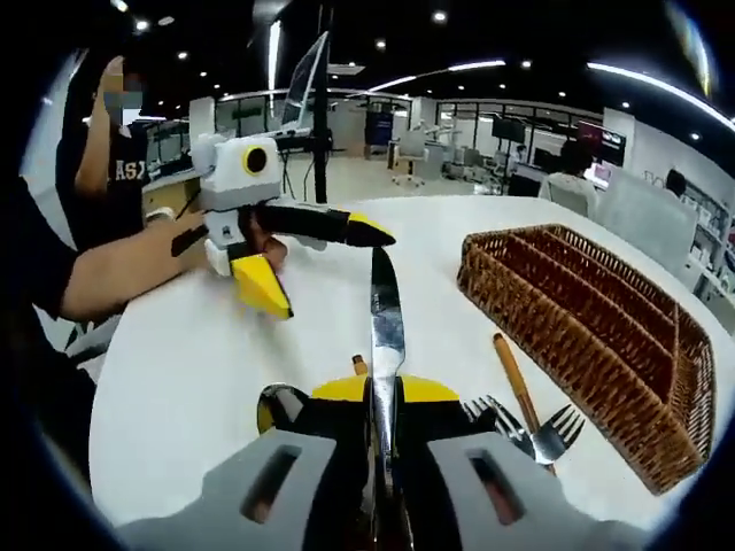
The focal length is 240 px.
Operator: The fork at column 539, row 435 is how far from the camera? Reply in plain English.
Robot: I'd say 9.4 centimetres.
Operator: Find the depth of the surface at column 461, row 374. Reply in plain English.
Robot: Roughly 16.2 centimetres from the viewpoint.
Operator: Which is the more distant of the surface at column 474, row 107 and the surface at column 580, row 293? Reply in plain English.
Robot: Probably the surface at column 474, row 107.
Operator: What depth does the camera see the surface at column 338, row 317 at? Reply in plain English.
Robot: 20.6 centimetres from the camera.
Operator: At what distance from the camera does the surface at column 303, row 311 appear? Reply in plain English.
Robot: Looks like 20.8 centimetres.
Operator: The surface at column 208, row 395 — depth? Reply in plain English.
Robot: Maybe 11.9 centimetres.
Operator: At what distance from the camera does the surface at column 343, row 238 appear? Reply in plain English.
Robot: Approximately 24.2 centimetres.
